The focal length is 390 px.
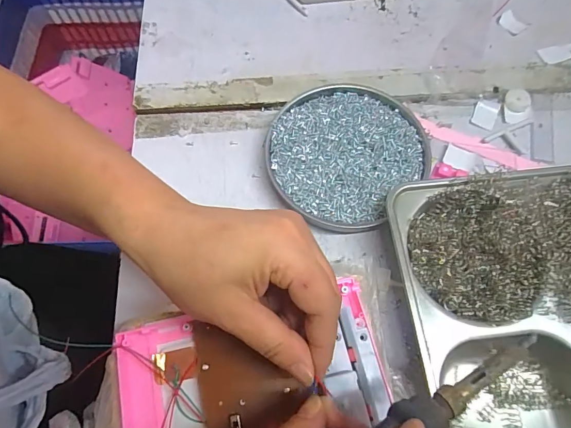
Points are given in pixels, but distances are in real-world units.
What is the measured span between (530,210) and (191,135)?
0.284 meters

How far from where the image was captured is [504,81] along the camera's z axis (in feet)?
1.241

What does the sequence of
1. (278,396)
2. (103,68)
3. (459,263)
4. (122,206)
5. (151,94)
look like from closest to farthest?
(122,206) < (278,396) < (459,263) < (151,94) < (103,68)

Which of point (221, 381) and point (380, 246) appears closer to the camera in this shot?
point (221, 381)

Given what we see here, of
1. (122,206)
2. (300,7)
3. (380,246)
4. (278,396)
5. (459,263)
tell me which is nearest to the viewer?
(122,206)

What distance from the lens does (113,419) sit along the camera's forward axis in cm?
24.0

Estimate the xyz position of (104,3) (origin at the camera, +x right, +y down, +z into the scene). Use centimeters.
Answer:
(-50.0, -58.0, 107.6)

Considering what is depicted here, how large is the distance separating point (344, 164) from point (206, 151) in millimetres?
126

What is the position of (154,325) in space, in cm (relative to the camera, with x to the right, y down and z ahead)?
(-8.7, 7.4, 25.8)

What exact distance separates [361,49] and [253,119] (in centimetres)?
13.3

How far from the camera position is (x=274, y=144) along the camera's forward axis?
0.335 metres

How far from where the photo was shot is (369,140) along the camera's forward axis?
1.109 feet

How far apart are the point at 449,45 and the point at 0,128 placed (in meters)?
0.400

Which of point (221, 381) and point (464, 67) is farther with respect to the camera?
point (464, 67)

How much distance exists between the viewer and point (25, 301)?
33.7 cm

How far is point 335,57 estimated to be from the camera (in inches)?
15.36

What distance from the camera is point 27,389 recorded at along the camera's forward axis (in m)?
0.241

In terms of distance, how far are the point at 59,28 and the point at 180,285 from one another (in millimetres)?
1294

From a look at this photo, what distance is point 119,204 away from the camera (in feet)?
0.721

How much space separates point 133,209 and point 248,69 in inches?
8.78

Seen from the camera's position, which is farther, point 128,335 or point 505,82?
point 505,82

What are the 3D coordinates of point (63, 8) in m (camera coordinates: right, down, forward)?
(-0.629, -0.584, 1.104)

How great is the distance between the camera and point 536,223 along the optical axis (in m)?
0.272
